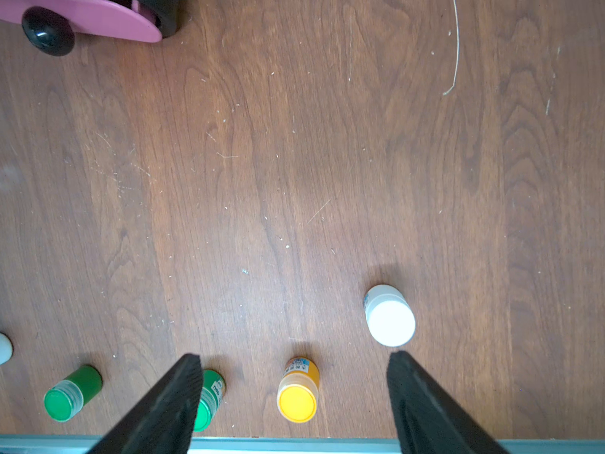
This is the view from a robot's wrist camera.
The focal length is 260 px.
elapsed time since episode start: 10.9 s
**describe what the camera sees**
A top-down view of a brown wood-grain surface with several small white, green and yellow-orange containers, part of a pink object with a black knob at the top left, and two dark gripper fingers at the bottom.

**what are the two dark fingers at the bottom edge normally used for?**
gripping and picking up objects

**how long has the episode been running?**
10.9 s

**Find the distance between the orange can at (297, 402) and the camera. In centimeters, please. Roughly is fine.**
Maybe 21 centimetres.

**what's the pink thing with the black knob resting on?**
It's on the brown wood-grain surface.

